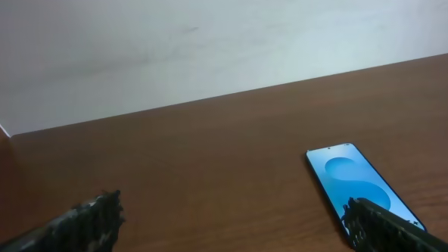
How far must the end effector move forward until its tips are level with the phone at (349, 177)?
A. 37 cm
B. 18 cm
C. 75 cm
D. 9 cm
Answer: B
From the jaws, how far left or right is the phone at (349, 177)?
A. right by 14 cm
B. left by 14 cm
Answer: A
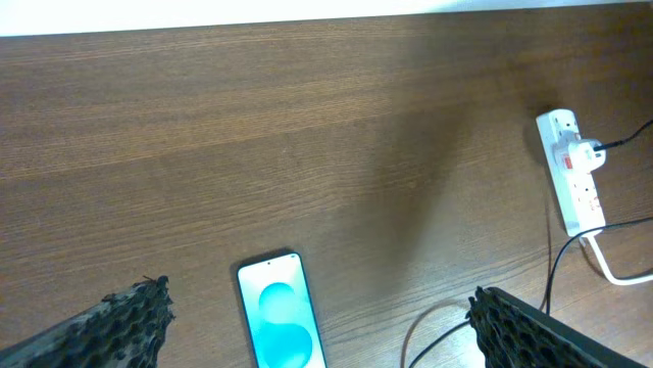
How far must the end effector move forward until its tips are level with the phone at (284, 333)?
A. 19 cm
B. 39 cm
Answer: A
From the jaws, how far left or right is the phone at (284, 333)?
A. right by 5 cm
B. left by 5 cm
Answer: B
